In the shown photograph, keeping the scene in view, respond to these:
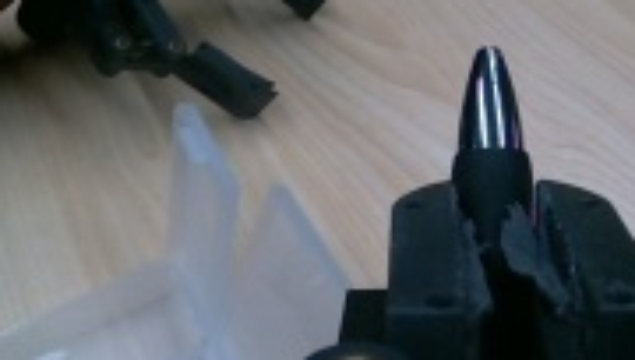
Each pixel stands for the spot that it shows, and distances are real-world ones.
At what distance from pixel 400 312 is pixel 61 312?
245mm

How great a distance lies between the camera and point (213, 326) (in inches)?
11.63

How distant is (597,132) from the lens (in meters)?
0.323

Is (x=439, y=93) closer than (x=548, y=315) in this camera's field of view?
No

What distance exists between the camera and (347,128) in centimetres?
34.8

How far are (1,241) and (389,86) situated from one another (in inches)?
7.05

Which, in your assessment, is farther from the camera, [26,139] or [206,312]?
[26,139]

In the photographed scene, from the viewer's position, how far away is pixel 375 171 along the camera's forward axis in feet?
1.084

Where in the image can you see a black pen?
[492, 121]

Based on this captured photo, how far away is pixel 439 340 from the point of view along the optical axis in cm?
7.4

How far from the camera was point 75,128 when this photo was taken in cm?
37.5

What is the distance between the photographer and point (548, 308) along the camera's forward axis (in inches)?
3.24

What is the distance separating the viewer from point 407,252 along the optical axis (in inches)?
3.38

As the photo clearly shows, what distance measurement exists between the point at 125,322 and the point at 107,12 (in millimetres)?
124

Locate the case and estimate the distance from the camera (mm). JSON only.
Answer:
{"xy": [164, 333], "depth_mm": 297}

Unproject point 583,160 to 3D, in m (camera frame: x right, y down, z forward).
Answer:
(0.113, -0.008, 0.314)

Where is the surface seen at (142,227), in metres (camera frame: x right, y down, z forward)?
(-0.070, 0.020, 0.331)

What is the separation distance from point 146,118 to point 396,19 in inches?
5.19
